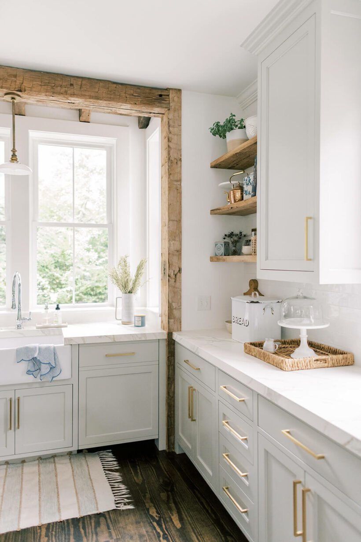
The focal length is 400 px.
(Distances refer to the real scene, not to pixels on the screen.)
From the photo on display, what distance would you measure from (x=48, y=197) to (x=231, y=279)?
1708mm

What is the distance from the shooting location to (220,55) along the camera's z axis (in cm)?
238

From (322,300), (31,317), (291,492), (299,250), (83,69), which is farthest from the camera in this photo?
(31,317)

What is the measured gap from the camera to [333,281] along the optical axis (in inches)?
65.9

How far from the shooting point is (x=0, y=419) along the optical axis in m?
2.54

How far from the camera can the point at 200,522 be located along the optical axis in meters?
2.07

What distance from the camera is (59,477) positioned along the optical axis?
249 centimetres

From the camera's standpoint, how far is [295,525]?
1375 millimetres

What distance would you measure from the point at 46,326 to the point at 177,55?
6.97 ft

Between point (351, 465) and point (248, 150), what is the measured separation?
1.84 meters

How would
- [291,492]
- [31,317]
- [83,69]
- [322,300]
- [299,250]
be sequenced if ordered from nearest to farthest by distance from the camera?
[291,492] < [299,250] < [322,300] < [83,69] < [31,317]

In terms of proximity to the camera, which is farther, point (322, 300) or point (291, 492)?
point (322, 300)

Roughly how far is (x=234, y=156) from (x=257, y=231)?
71 cm

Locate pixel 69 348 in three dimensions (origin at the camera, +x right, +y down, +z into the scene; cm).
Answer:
(-74, 52, 265)

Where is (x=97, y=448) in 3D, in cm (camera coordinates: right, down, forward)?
(-61, 130, 290)

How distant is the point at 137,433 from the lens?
279 cm

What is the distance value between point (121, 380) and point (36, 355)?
1.95 feet

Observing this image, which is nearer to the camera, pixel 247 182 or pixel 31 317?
pixel 247 182

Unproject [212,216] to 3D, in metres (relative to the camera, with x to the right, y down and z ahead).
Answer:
(0.24, -0.40, 2.93)

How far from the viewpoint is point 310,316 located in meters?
1.95

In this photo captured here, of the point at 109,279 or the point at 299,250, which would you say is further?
the point at 109,279

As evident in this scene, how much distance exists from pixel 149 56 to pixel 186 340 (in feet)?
5.76

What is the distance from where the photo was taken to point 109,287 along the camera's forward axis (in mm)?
3557
